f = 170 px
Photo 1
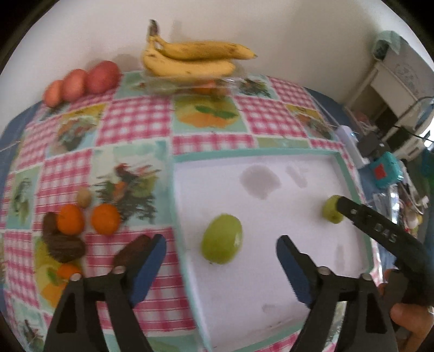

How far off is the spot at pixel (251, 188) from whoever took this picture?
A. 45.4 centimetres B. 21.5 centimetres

B. 21.5 centimetres

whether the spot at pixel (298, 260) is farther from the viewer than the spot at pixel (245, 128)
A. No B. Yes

A. No

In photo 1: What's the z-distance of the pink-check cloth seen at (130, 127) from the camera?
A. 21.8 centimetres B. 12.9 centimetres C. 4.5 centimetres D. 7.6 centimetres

A. 21.8 centimetres

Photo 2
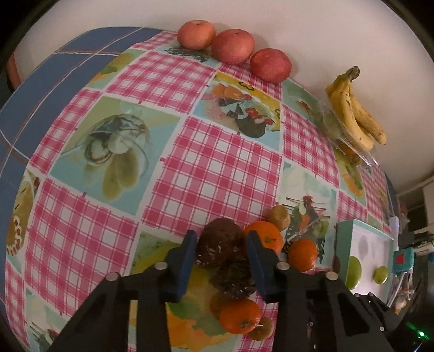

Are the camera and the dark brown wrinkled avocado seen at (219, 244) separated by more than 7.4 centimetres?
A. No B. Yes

B. Yes

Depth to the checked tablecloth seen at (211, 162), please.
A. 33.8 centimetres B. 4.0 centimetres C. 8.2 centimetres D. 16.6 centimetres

D. 16.6 centimetres

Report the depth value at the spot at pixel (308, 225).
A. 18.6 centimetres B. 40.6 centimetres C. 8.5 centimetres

A. 18.6 centimetres

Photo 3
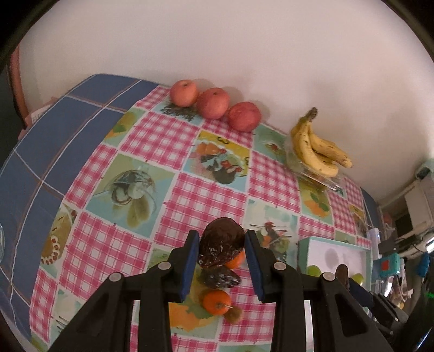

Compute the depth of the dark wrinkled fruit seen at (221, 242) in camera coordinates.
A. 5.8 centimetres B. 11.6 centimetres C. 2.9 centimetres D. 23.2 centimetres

B. 11.6 centimetres

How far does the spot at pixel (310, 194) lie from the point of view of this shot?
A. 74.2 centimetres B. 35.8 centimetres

B. 35.8 centimetres

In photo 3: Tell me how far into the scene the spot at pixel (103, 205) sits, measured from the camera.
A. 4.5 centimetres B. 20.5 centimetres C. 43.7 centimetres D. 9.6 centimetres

B. 20.5 centimetres

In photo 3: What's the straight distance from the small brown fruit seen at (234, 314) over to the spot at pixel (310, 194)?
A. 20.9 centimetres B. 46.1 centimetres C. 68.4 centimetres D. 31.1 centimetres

D. 31.1 centimetres

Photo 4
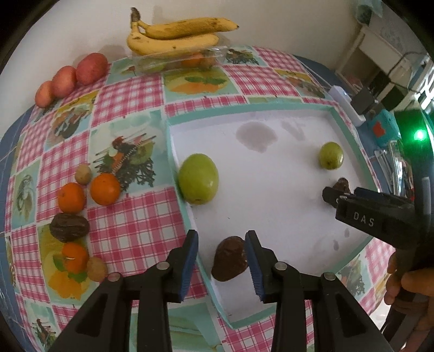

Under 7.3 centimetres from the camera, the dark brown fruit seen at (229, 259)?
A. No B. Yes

A. No

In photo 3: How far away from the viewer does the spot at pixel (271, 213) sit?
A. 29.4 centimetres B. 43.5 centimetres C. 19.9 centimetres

A. 29.4 centimetres

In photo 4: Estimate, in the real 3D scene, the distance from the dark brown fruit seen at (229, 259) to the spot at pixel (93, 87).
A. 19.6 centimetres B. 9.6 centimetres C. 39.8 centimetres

C. 39.8 centimetres

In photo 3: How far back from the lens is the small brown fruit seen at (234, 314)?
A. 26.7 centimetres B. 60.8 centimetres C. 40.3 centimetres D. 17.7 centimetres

D. 17.7 centimetres

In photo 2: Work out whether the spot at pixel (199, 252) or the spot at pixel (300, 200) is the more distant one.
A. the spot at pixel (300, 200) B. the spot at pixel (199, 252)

A. the spot at pixel (300, 200)

